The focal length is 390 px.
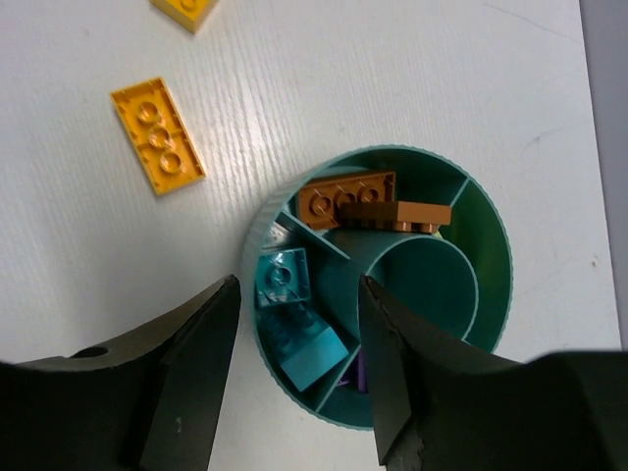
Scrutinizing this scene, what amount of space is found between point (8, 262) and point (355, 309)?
21.4 cm

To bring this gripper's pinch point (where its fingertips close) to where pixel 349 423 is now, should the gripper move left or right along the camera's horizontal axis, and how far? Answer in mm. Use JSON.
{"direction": "right", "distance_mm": 25}

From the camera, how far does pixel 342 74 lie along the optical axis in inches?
11.00

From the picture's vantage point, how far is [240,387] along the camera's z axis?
0.276 meters

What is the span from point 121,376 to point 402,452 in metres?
0.060

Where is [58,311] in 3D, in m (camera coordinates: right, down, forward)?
(-0.162, 0.044, 0.240)

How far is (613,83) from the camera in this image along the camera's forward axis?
0.328m

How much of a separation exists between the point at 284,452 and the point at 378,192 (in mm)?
207

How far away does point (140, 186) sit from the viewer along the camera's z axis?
0.248 m

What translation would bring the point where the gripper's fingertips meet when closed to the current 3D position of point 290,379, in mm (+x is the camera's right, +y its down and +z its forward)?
(-5, 51, 40)

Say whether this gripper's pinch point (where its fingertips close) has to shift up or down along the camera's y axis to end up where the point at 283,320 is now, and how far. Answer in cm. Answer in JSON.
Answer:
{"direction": "down", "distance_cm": 2.8}

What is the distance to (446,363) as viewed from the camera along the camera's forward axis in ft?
0.220

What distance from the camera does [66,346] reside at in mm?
243

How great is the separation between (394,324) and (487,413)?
0.046 metres

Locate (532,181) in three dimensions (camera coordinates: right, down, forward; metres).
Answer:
(0.191, -0.053, 0.333)

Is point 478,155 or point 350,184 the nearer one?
point 350,184

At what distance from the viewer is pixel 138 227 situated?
0.819ft

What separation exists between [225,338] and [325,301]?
91 mm

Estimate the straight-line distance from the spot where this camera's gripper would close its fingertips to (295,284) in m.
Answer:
0.084

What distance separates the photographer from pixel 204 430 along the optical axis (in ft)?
0.351

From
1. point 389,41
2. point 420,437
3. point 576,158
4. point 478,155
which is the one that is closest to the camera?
point 420,437

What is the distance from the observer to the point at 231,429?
277 millimetres

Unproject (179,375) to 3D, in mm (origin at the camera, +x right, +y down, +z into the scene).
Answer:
(-31, 30, 87)

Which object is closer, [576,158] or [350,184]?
[350,184]

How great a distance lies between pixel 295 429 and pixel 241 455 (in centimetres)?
4.3

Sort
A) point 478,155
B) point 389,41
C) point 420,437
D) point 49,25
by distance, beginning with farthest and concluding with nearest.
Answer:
point 478,155 → point 389,41 → point 49,25 → point 420,437

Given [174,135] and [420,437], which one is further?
[174,135]
